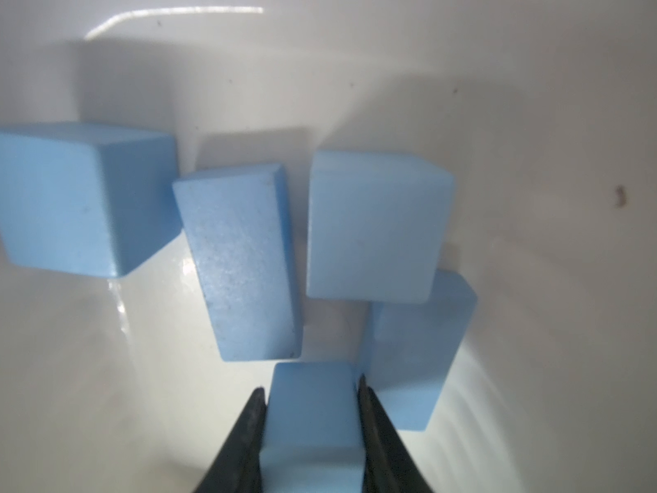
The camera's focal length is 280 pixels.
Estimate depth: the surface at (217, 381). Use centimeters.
approximately 12.0 cm
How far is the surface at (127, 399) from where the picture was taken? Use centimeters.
approximately 11.7 cm
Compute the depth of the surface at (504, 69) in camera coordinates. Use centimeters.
approximately 7.4 cm
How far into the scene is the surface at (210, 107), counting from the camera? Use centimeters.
approximately 7.7 cm
